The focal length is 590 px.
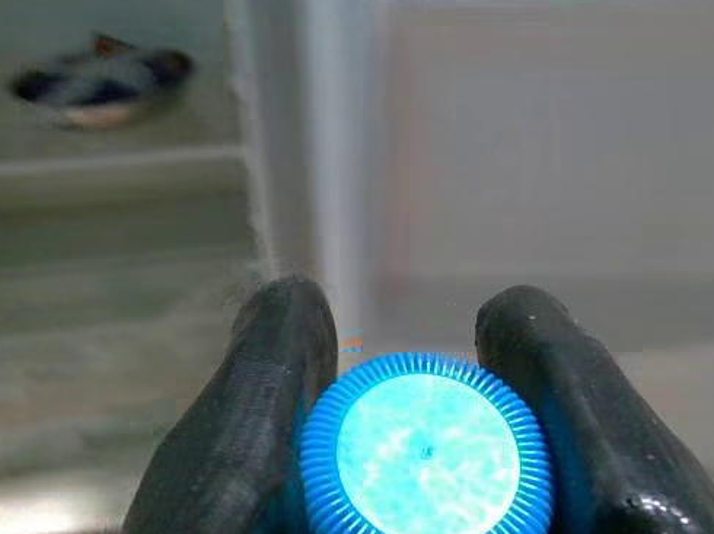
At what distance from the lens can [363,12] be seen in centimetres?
19.9

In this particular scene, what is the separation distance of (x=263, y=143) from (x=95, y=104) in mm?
238

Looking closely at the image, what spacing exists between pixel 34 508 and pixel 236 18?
638 mm

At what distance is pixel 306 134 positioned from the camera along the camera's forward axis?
1.063ft

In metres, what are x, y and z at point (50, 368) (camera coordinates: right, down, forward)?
(-0.312, 0.104, 0.596)

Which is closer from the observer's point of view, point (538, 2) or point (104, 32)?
point (538, 2)

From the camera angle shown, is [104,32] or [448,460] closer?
[448,460]

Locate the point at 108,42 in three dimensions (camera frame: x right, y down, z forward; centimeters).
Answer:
(-23.5, -21.3, 56.0)

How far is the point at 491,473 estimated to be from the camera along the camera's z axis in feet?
0.22

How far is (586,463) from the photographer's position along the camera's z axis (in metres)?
0.06

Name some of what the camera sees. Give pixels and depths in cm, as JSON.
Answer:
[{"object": "blue cap", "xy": [426, 464], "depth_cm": 6.8}]

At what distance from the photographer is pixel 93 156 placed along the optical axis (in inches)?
18.50

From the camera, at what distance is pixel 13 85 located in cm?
51.0

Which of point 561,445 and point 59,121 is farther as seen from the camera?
point 59,121

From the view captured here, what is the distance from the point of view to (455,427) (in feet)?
0.23

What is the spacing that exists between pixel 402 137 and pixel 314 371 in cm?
18.2

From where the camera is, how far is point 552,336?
0.08m

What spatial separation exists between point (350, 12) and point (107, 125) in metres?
0.35
